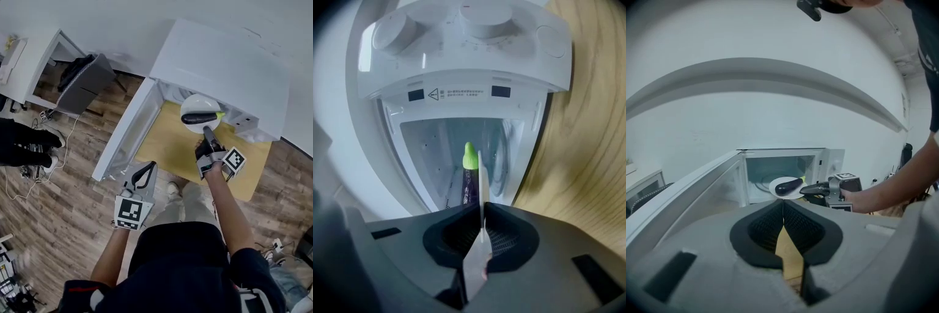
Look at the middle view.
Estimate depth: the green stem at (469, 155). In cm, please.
Its depth is about 13.5 centimeters.
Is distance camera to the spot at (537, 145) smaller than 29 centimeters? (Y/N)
Y
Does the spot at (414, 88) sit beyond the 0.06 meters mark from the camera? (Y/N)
Y
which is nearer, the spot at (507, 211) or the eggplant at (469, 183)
I'd say the spot at (507, 211).
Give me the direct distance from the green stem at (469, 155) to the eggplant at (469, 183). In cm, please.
I'd say 3.9 centimeters.
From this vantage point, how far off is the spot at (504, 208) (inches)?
Looks like 3.3 inches.
